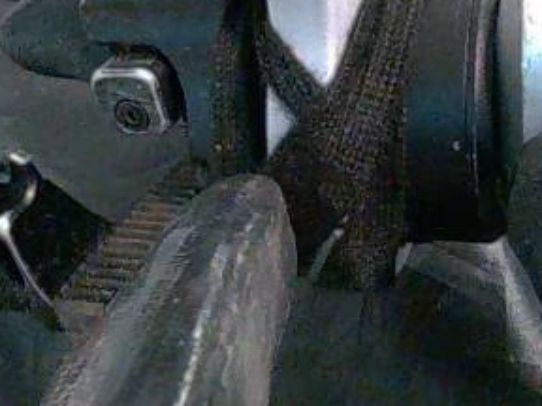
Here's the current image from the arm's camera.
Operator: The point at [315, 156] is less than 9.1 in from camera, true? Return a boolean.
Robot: True
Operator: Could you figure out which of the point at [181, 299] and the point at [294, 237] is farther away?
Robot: The point at [294, 237]
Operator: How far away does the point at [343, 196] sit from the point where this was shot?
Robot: 4.5 in
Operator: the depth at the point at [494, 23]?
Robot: 4.4 in
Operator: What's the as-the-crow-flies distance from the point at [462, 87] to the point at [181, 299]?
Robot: 2.3 in
